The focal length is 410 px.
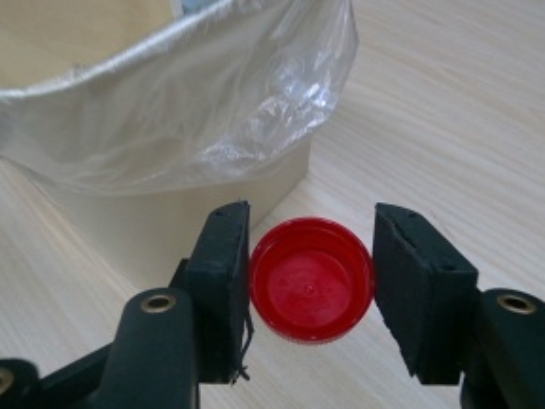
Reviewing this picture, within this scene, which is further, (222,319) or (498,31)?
(498,31)

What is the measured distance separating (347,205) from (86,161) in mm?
168

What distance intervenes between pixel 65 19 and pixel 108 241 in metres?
0.143

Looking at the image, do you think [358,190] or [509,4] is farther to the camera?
[509,4]

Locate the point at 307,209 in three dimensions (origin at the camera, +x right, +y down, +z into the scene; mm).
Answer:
(22, 3, 256)

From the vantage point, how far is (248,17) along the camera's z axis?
0.135 metres

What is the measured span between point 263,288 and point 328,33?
0.118 meters

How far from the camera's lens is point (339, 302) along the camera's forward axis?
0.309ft

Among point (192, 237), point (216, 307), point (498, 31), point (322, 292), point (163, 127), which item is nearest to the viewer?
point (216, 307)

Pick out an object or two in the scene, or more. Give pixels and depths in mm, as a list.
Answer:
- red bottle cap [311,281]: 98 mm

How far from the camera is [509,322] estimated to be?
63mm

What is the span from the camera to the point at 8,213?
0.262 meters

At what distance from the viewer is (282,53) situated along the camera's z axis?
163 millimetres

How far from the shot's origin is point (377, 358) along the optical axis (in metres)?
0.202

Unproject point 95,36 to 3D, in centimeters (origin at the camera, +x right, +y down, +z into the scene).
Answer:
(-11.2, -10.6, 26.1)

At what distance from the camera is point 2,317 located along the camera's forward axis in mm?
220

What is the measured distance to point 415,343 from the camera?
0.255ft

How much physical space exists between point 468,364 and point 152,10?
0.927ft
